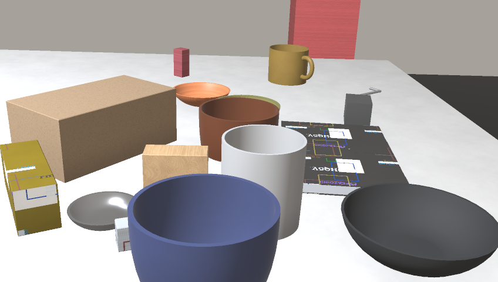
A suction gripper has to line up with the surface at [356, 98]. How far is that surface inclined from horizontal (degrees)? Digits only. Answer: 0
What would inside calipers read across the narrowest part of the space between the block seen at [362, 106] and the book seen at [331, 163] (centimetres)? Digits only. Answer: 3.0
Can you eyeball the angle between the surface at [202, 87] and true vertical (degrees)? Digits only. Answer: 39
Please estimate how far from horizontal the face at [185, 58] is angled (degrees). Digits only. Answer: 90
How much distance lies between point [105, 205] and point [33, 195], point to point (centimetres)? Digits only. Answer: 8.8
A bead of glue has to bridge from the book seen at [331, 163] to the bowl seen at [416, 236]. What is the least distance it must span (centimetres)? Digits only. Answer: 5.6
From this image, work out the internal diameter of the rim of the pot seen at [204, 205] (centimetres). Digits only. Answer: 11.9
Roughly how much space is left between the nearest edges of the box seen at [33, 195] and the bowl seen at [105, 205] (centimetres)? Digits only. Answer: 0.7
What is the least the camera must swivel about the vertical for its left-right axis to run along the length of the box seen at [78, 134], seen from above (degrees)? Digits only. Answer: 54
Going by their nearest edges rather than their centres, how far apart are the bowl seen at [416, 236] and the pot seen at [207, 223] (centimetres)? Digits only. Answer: 8.3
